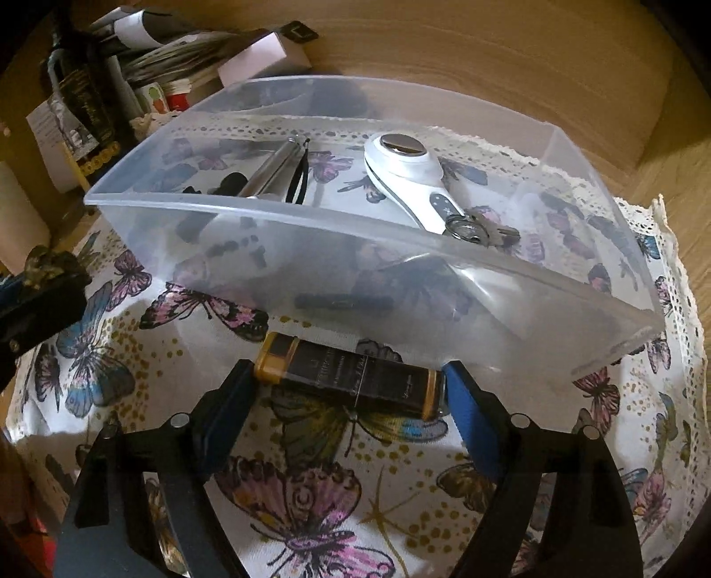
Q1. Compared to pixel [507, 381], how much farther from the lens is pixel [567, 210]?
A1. Something like 69mm.

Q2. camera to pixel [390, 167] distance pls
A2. It's roughly 149mm from the lens.

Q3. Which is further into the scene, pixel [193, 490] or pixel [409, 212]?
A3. Pixel [409, 212].

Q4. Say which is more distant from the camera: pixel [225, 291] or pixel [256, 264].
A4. That would be pixel [225, 291].

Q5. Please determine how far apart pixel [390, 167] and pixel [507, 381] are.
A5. About 134mm, straight-line.

